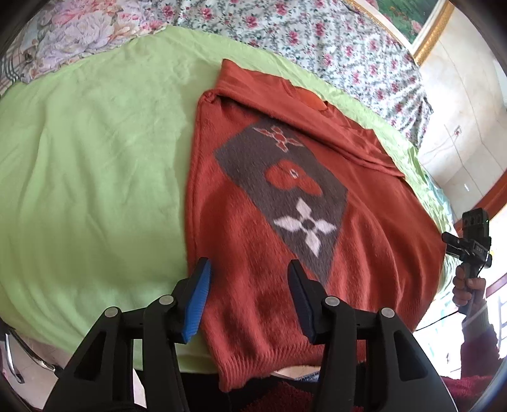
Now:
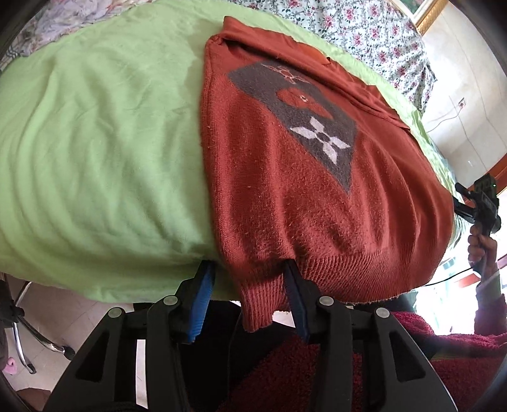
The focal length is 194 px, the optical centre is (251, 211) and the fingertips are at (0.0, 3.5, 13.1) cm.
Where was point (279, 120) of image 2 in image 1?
[263, 215]
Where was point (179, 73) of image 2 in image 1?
[167, 149]
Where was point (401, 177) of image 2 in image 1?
[388, 246]
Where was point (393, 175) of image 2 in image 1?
[379, 247]
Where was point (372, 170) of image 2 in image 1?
[357, 248]
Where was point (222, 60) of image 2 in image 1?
[212, 130]
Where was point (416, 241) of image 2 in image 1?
[396, 308]
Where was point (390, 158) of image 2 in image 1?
[378, 228]
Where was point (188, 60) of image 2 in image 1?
[178, 127]
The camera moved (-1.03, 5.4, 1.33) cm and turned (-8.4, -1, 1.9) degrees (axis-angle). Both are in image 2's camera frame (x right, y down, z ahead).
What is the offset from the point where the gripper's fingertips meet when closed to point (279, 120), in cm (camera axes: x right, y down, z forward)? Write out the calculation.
Same point in image 1: (263, 215)
Lens distortion: too large to triangulate
Depth ≈ 14.6 cm
Right of the camera ≈ 2.3 cm
Down from the camera ≈ -7.5 cm
From the fingertips = (right, down, depth) - fingertips = (2.3, -7.5, 14.6) - (0.0, 3.5, 13.1) = (2.3, -11.0, 1.5) cm
Between the fingers? no
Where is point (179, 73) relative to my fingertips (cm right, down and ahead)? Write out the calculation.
Same point in image 1: (167, 149)
Lens distortion: too large to triangulate
Depth ≈ 14.0 cm
Right of the camera ≈ -6.7 cm
Down from the camera ≈ -13.0 cm
From the fingertips = (right, down, depth) - fingertips = (-6.7, -13.0, 14.0) - (0.0, 3.5, 13.1) = (-6.7, -16.5, 0.9) cm
Between the fingers? no
